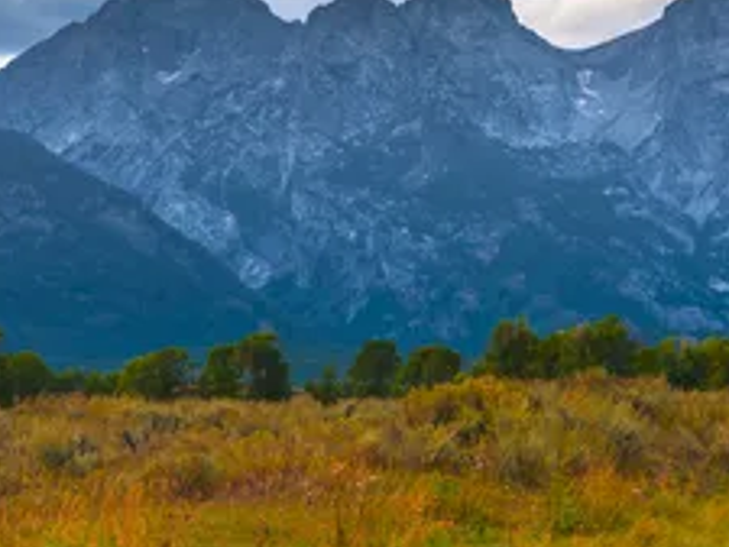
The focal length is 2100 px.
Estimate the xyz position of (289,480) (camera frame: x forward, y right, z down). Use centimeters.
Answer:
(4481, -157, 440)

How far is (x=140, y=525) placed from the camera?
34.0 m

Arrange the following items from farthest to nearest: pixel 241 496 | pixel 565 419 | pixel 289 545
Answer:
1. pixel 565 419
2. pixel 241 496
3. pixel 289 545

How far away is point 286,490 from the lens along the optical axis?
43.3 m

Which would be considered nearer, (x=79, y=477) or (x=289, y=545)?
(x=289, y=545)

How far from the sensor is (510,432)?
53.3 m

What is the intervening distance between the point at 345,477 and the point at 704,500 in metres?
12.3

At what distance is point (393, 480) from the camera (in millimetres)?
45988

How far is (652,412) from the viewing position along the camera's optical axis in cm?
7127

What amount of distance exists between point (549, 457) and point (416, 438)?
11.7 feet

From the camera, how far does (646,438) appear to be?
199ft

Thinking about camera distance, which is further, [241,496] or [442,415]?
[442,415]

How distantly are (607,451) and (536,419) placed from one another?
7.32ft

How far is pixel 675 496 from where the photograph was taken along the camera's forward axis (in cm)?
5063

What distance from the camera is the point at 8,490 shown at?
145ft

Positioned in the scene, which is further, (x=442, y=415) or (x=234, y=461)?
(x=442, y=415)

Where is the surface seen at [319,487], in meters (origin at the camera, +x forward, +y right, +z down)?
(43.56, -0.93, 4.41)

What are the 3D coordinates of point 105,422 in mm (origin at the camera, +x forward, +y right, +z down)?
(68805, -8322, 4822)

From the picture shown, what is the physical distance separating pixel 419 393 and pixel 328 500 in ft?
64.2

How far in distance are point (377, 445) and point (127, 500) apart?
1196 cm

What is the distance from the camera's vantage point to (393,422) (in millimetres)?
55181

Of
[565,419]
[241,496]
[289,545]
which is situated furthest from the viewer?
[565,419]

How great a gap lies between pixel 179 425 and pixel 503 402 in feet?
52.4
